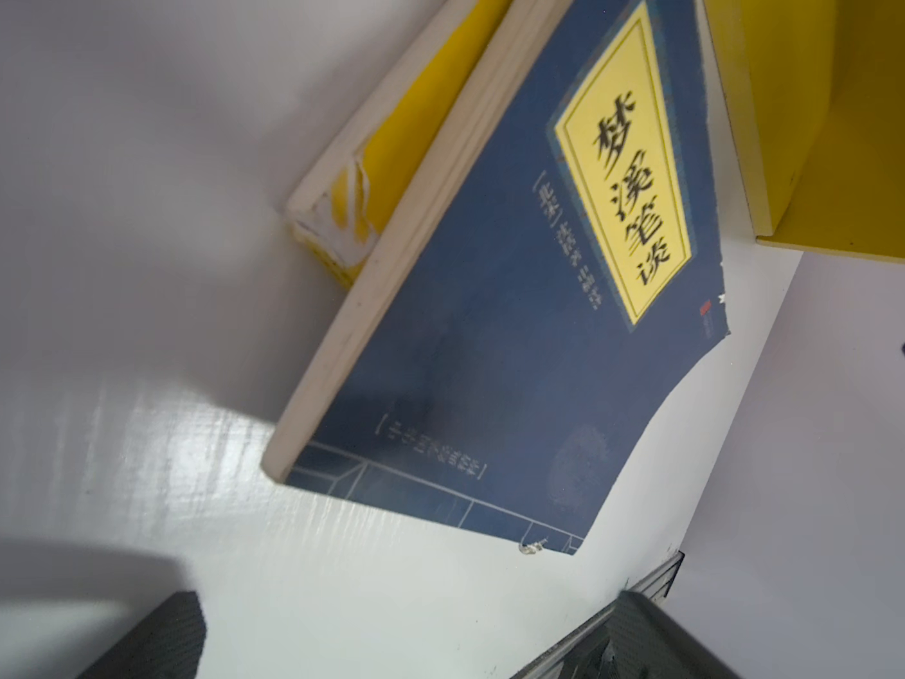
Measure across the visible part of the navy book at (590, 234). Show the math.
True span ≈ 13.0 cm
Opposite edges: (397, 513), (702, 74)
Span in pixels = √((702 - 397)² + (513 - 74)²) = 535 px
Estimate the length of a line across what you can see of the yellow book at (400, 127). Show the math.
True span ≈ 1.5 cm
Opposite edges: (362, 106), (430, 145)
Span in pixels = √((430 - 362)² + (145 - 106)²) = 78 px
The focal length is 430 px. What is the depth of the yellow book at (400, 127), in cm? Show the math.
Distance from the camera = focal length · true span / span in pixels = 430 · 1.5 / 78 = 8.3 cm
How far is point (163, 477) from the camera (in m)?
0.09
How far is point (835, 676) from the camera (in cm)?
53.0
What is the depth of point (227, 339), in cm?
8.5
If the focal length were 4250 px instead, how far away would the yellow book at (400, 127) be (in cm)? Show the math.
Distance from the camera = focal length · true span / span in pixels = 4250 · 1.5 / 78 = 81.7 cm
